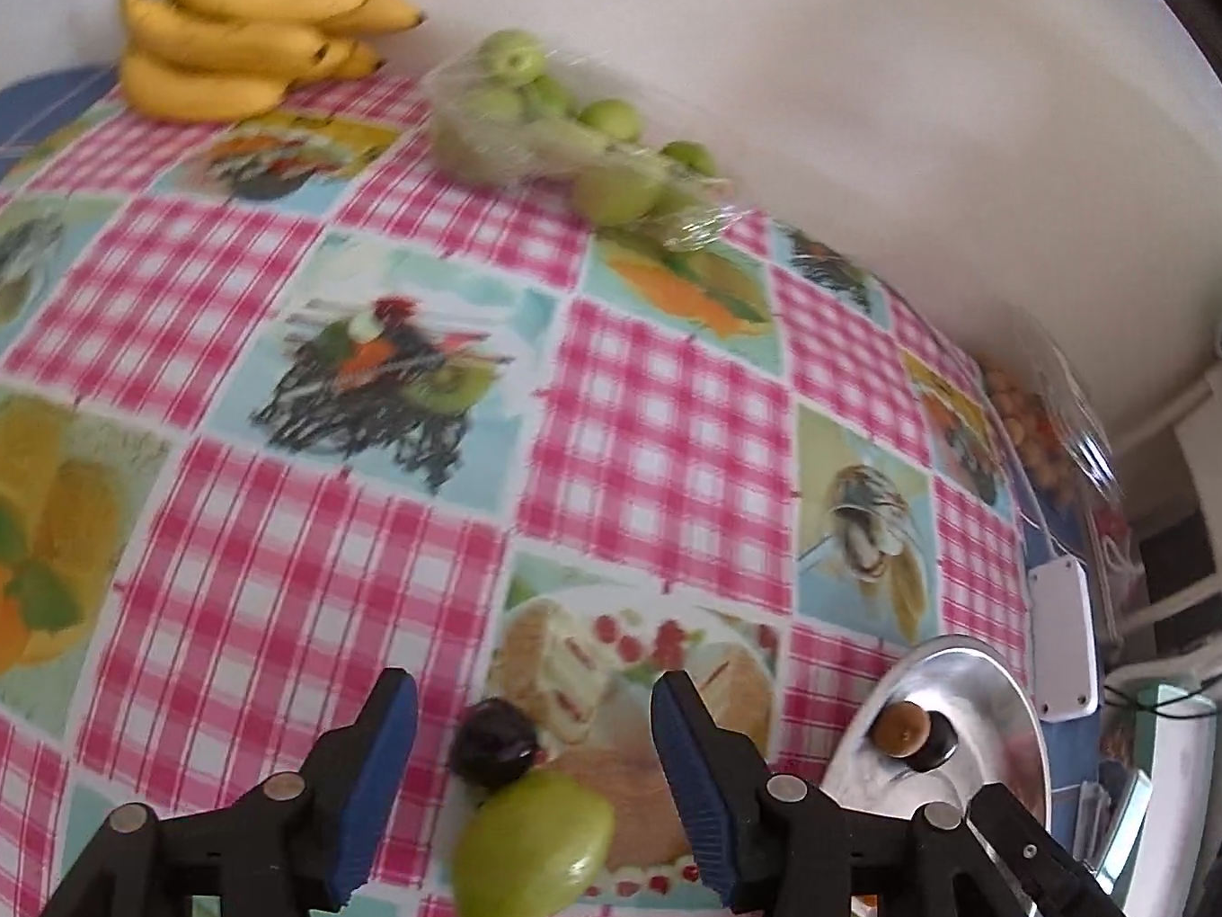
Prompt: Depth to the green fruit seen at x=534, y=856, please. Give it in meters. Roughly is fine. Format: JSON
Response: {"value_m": 0.13}

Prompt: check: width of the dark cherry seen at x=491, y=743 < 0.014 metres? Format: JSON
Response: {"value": false}

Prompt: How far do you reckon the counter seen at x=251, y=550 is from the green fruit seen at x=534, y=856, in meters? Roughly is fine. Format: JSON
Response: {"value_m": 0.13}

